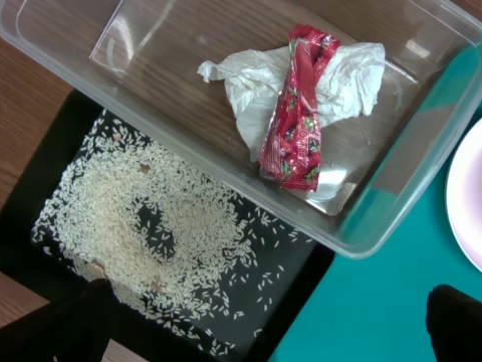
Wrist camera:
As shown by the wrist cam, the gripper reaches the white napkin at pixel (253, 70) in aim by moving up.
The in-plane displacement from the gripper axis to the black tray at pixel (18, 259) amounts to 0.242 metres left and 0.129 metres down.
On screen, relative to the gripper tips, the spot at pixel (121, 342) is lower.
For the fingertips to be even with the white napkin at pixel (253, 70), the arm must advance 0.202 metres.
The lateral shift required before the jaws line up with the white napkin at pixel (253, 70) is 0.016 metres left.
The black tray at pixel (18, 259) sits 0.307 metres from the camera.
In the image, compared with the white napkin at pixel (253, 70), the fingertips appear lower.
